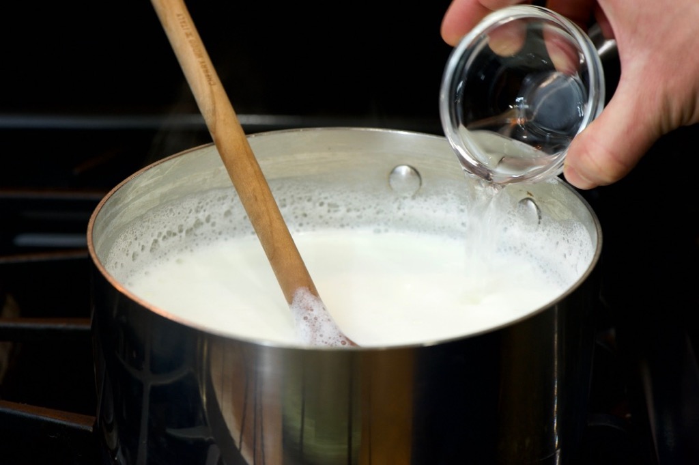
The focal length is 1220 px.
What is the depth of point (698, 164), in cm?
59.1
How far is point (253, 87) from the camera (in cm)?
63.5
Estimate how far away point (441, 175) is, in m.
0.561
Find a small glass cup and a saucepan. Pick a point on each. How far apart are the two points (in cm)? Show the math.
Small glass cup: at (519, 94), depth ≈ 50.4 cm
Saucepan: at (332, 386), depth ≈ 36.3 cm
Difference in the image plane ≈ 12.7 cm
Depth difference = 50.4 − 36.3 = 14.1 cm
Straight-line distance = √(difference in the image plane² + depth difference²) = √(12.7² + 14.1²) = 19.0 cm
